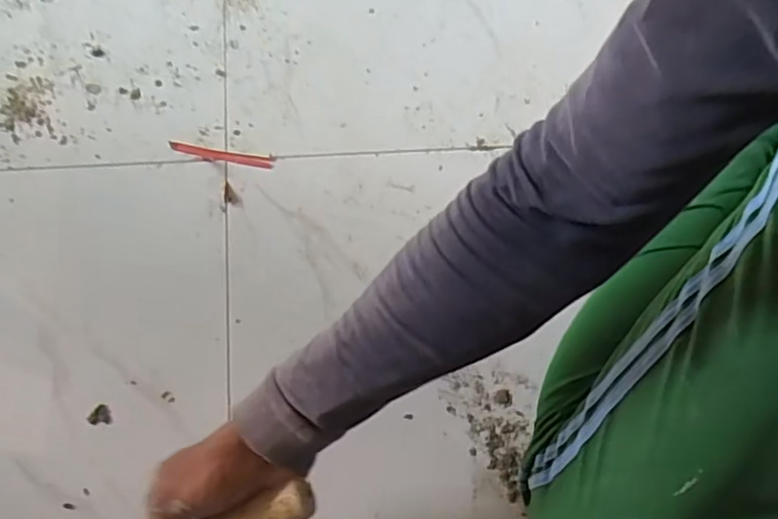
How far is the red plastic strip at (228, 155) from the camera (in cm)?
66.4
